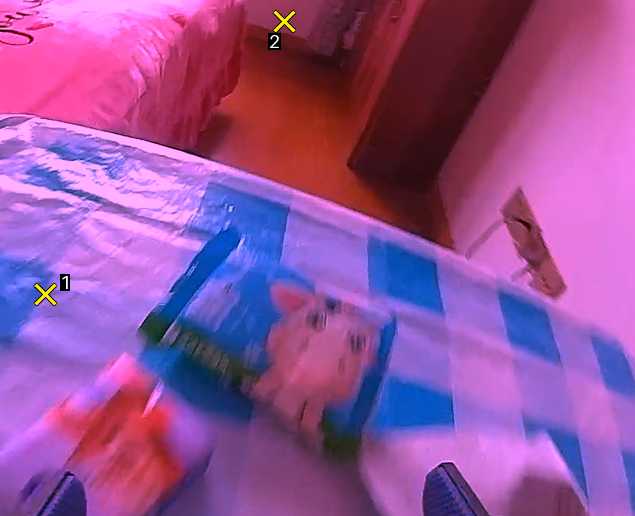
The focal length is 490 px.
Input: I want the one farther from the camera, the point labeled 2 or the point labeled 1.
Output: point labeled 2
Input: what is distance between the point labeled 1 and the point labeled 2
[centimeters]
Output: 247.2
